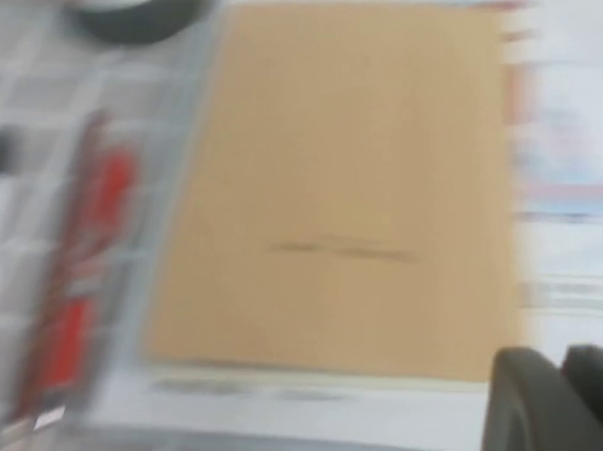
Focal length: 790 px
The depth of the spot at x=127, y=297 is 331 millimetres.
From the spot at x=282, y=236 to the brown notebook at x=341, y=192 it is 35 millimetres.
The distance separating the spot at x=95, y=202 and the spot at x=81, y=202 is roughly 11 millimetres.
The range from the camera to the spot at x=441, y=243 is 323 millimetres.
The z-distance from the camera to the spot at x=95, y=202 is 359 millimetres.
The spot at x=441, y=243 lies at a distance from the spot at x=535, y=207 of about 51 millimetres.
